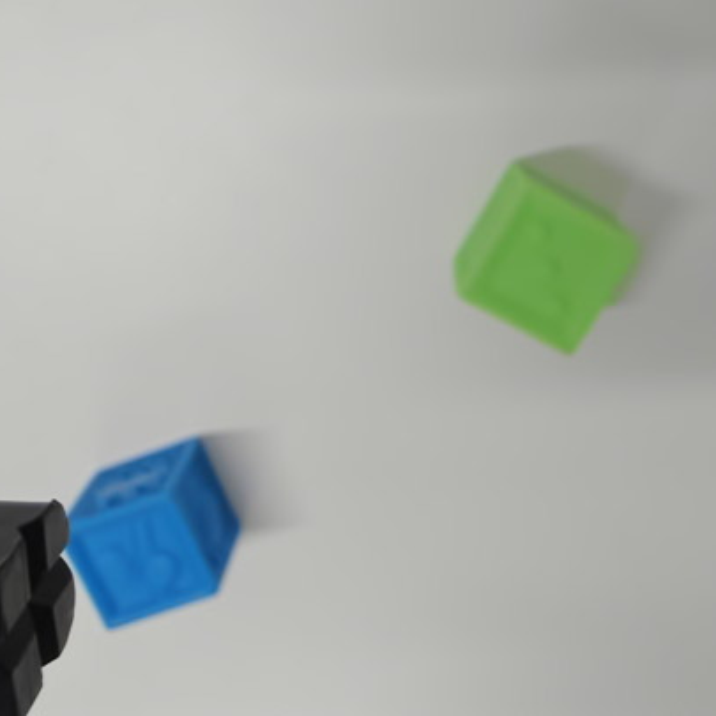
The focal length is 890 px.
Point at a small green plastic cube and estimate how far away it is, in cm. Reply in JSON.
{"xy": [545, 257], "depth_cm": 35.4}
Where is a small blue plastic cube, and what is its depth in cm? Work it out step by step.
Pixel: (156, 525)
Edge pixels: (127, 461), (177, 605)
Size in the image = sqrt((177 - 127)^2 + (605 - 461)^2) = 152 px
Real size: about 7.2 cm
Depth = focal length * real size / size in the image = 890 * 7.2 / 152 = 42.2 cm
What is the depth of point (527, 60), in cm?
38.6
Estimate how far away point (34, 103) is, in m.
0.388
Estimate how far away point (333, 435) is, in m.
0.433
